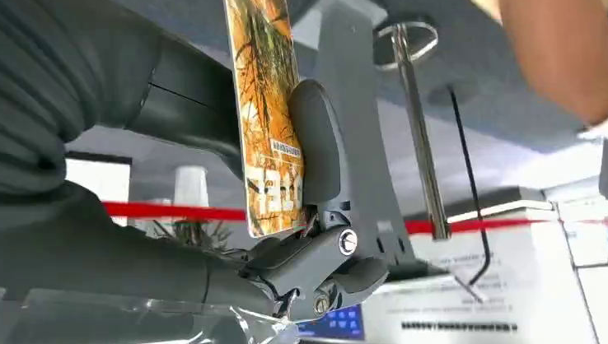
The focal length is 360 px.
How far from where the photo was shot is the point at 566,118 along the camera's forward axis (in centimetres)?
269.4

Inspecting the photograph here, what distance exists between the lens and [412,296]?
5336mm

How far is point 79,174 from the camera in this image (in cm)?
232.1

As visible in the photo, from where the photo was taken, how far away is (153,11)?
1334mm

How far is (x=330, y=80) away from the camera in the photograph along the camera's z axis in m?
1.245

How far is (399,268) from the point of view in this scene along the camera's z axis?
3.492 ft
